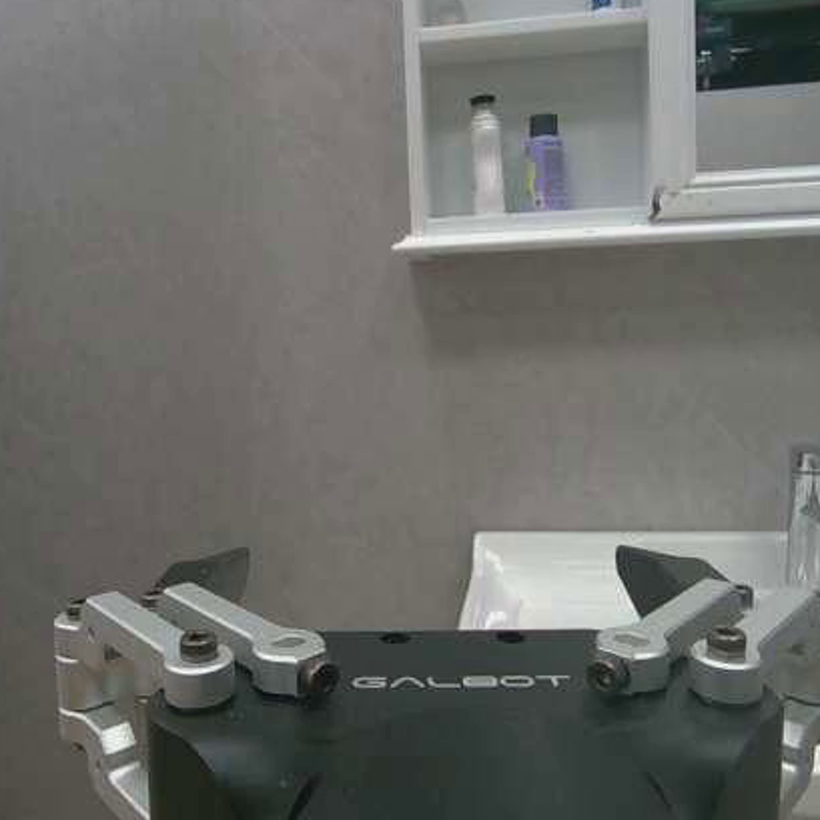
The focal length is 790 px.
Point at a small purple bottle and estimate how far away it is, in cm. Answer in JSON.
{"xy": [544, 149], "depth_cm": 89.8}
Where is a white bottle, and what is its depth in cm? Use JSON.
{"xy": [486, 129], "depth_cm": 90.1}
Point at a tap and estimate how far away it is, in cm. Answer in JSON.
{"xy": [812, 512], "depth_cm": 86.4}
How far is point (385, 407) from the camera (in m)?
1.02
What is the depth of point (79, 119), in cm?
104.3
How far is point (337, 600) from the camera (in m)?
1.06
